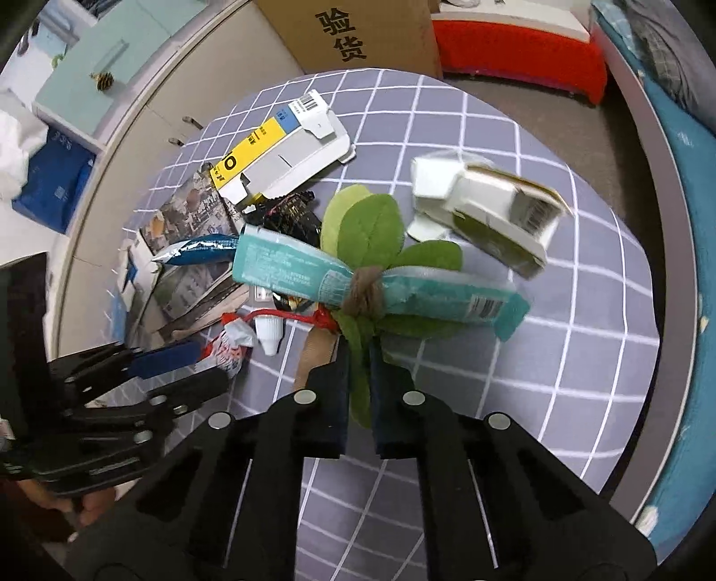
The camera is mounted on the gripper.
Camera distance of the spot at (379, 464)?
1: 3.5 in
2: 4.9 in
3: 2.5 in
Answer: 2
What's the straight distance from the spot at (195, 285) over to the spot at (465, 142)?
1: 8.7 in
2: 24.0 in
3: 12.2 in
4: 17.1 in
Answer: 1
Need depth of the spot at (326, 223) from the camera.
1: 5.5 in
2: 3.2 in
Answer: 1
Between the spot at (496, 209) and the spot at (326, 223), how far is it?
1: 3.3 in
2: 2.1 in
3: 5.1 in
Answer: 1
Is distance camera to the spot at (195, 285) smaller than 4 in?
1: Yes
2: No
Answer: 2
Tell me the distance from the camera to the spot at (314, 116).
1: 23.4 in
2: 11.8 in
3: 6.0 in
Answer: 3
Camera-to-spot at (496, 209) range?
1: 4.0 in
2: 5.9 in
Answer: 1
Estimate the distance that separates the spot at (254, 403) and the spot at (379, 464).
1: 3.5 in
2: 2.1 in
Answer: 1
